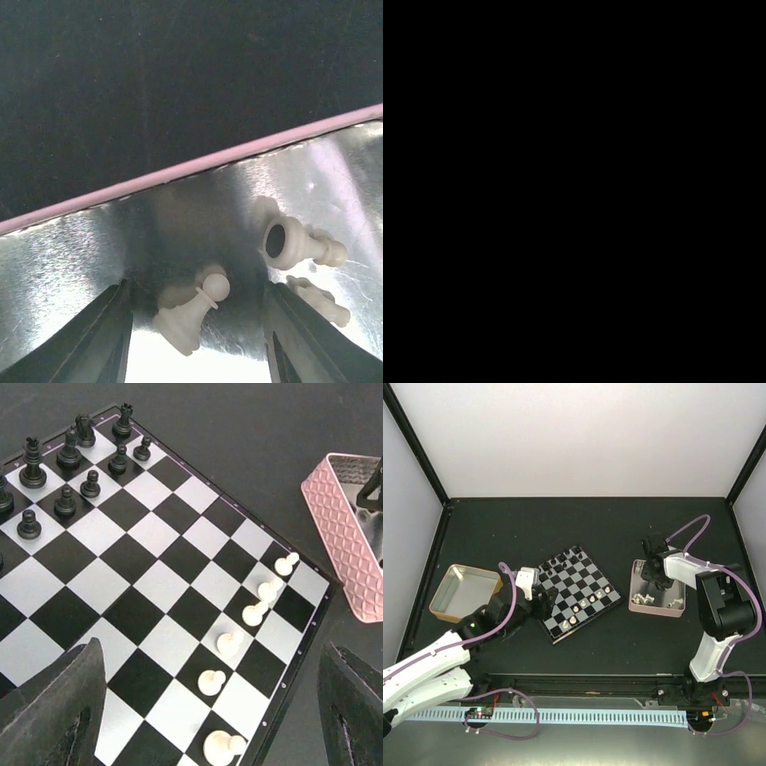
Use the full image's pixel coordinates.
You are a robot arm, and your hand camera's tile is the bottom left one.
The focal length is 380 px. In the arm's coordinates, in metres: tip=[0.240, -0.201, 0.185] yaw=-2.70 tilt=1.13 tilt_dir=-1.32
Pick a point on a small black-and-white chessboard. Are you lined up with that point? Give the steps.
Small black-and-white chessboard: at (160, 585)
Going straight down, the gripper lands at: (105, 749)
Error right in the picture ≈ 0.022 m
Error up in the picture ≈ 0.109 m
Picture right, in the arm's axes = (cos(yaw), sin(yaw)) = (cos(-2.70), sin(-2.70)) = (-0.904, -0.427)
Picture up, in the arm's axes = (-sin(yaw), cos(yaw)) = (0.427, -0.904)
Move = error right × picture right + error up × picture up = 0.022 × (-0.904, -0.427) + 0.109 × (0.427, -0.904) = (0.027, -0.108) m
New position = tip + move = (0.240, -0.201) + (0.027, -0.108) = (0.267, -0.309) m
Distance to move = √(0.027² + (-0.108)²) = 0.111 m
Lined up (within 0.02 m)? 0.111 ≥ 0.02, so no
